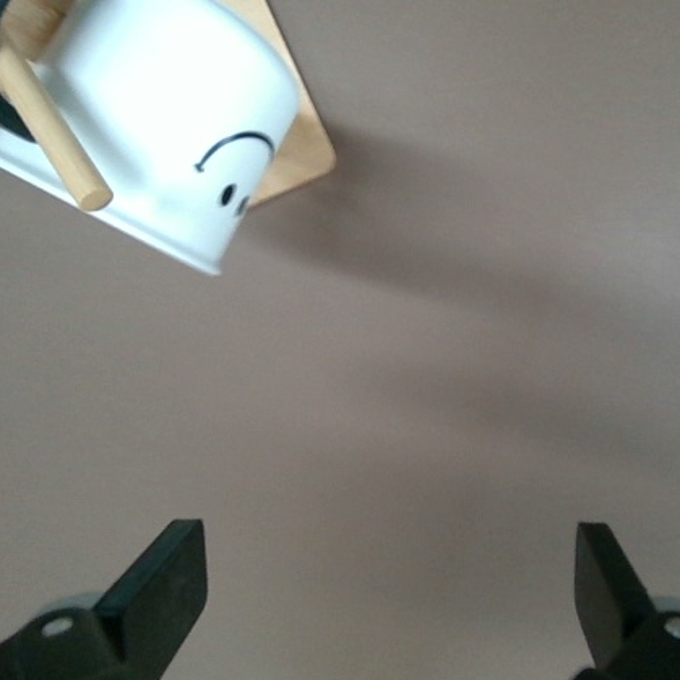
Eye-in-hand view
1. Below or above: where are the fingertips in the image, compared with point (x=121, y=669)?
Above.
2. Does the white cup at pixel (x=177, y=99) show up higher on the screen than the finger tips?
Yes.
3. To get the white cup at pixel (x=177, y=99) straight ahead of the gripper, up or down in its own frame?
Up.
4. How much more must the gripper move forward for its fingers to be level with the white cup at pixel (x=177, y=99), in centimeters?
Roughly 5.7 centimeters.
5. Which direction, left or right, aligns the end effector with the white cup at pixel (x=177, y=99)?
Left.
